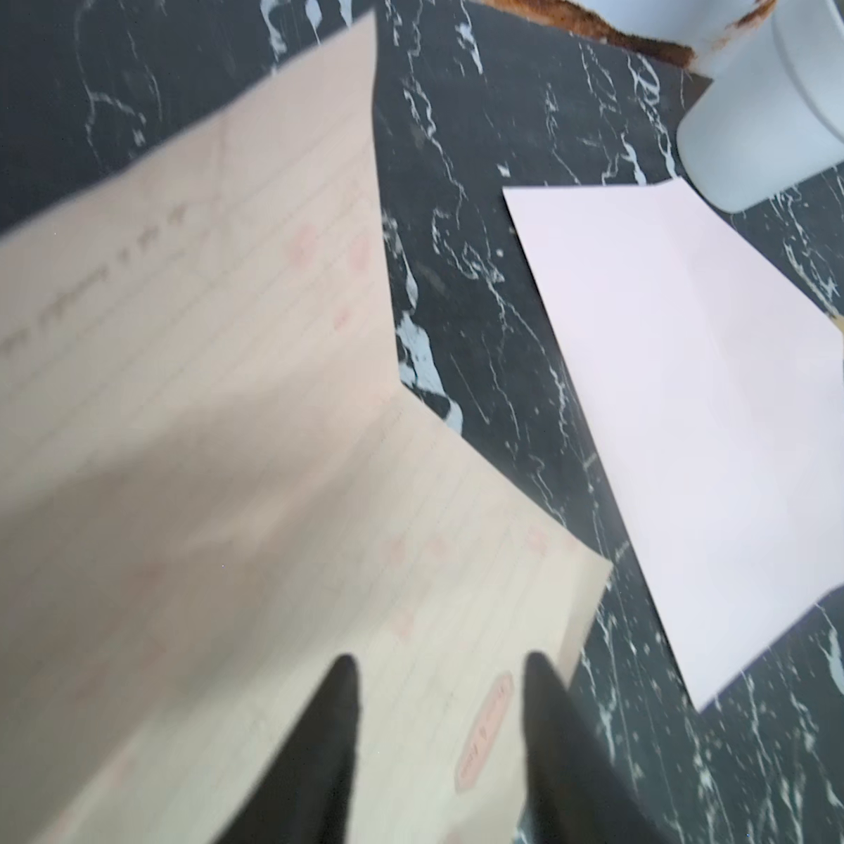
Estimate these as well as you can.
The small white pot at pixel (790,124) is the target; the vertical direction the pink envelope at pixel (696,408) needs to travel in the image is up.
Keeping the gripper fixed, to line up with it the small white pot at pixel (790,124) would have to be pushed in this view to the left.
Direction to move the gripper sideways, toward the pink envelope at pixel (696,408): right.
